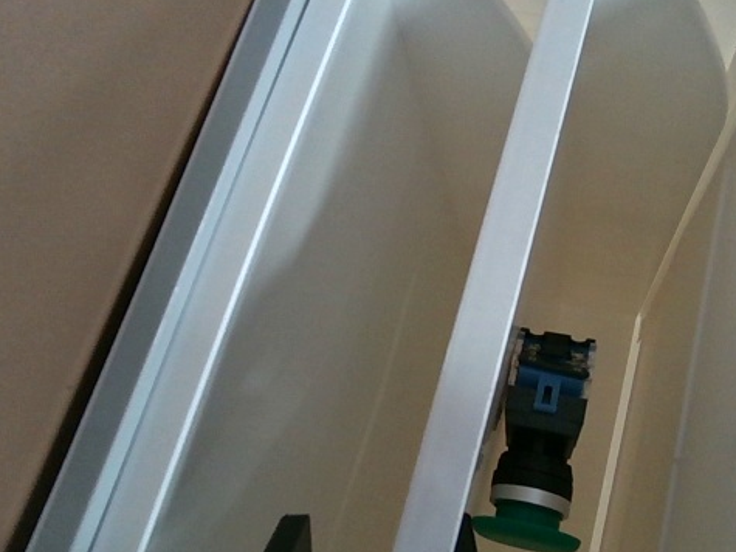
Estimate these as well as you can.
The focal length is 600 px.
Operator: I need to know which is nearer the camera, the green-capped button located at (538, 447) or the point at (324, 120).
A. the point at (324, 120) B. the green-capped button located at (538, 447)
Robot: A
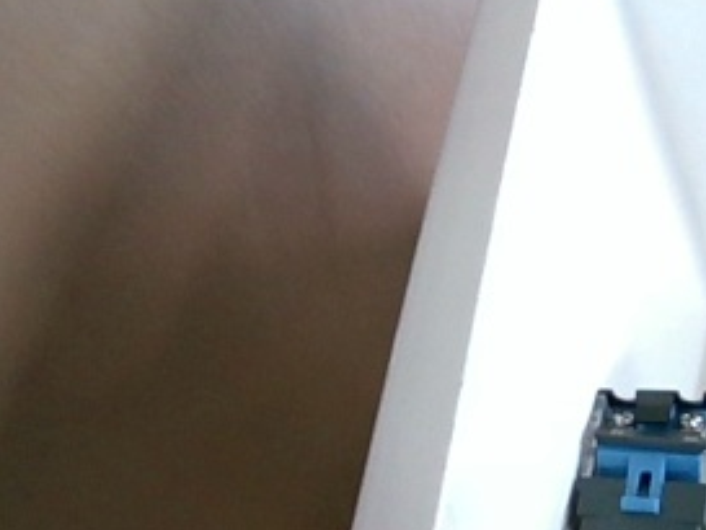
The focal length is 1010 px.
Operator: I need to know which is nearer the camera, the point at (376, 32) or the point at (544, 298).
A. the point at (376, 32) B. the point at (544, 298)
Robot: B
